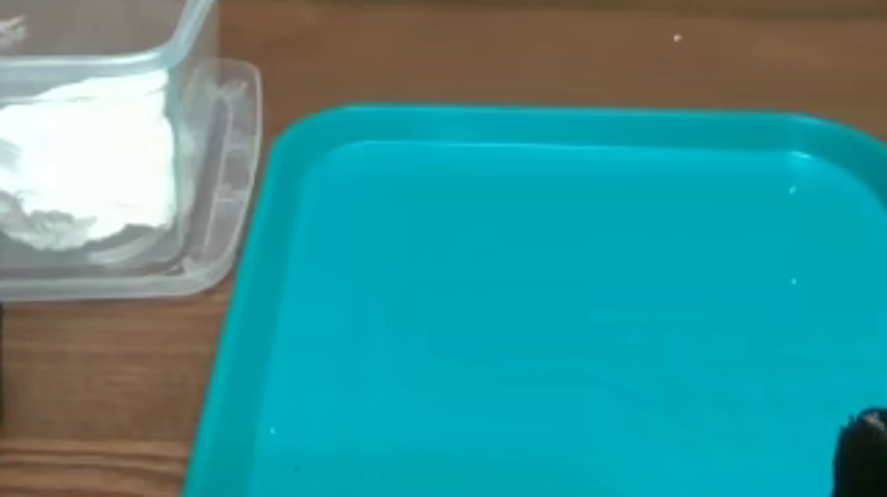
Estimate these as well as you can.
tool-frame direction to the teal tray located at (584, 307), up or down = down
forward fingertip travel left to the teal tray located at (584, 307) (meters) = 0.217
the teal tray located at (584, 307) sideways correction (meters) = right by 0.067
